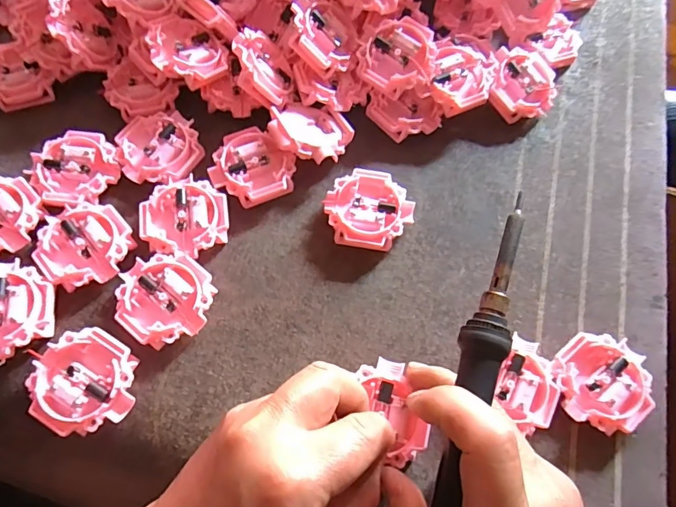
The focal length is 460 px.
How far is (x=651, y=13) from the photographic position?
402 millimetres

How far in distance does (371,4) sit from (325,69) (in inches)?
2.12

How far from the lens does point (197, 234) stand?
0.279 m

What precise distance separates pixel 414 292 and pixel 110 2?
275 millimetres

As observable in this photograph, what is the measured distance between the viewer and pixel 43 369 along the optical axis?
24.3cm

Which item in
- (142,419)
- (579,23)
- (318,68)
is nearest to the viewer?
(142,419)

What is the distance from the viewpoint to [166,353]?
10.27 inches

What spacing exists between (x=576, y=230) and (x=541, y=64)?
127 mm

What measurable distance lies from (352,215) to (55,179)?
18.9cm

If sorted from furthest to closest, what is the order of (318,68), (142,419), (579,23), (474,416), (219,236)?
(579,23) → (318,68) → (219,236) → (142,419) → (474,416)

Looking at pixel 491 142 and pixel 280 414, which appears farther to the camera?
pixel 491 142

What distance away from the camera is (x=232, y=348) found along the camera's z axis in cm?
26.6

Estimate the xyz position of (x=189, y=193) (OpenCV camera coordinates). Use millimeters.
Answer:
(-93, -38, 289)

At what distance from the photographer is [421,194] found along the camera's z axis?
0.316 meters

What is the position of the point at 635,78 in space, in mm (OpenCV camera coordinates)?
(232, -136, 370)

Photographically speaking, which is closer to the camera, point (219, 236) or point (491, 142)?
point (219, 236)

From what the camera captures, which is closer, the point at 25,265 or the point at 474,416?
the point at 474,416

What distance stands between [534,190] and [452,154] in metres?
0.062

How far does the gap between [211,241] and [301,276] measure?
0.194 feet

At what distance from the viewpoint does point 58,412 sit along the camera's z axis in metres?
0.234

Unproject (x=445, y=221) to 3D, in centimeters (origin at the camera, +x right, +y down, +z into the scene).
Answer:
(7.2, -2.1, 31.1)

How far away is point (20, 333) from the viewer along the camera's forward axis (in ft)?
0.808

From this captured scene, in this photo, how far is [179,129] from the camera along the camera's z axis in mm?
307
